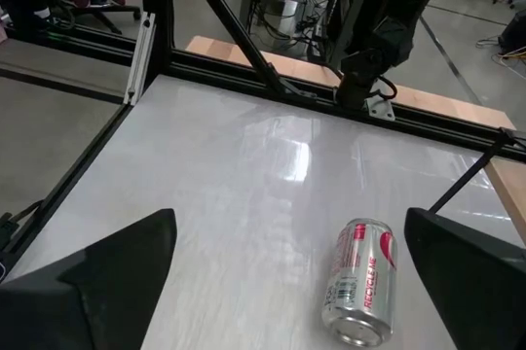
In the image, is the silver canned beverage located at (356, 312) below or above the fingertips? The silver canned beverage located at (356, 312) appears below the fingertips in the image.
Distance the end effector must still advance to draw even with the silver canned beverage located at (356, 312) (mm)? 120 millimetres or so.
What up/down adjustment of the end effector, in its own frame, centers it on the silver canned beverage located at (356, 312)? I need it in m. For the arm to point straight at the silver canned beverage located at (356, 312), its up/down shift in gripper coordinates is 0.156 metres down.
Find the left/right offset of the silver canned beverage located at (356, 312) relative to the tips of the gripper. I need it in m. Roughly 0.073 metres to the right for the silver canned beverage located at (356, 312).
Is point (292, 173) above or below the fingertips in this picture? In the picture, point (292, 173) is above the fingertips.
